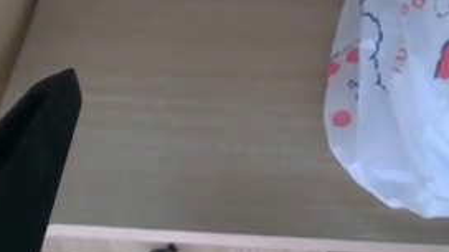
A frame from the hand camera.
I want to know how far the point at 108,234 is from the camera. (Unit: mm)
475 mm
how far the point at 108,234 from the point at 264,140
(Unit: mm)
160 mm
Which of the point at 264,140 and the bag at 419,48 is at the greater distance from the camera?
The point at 264,140
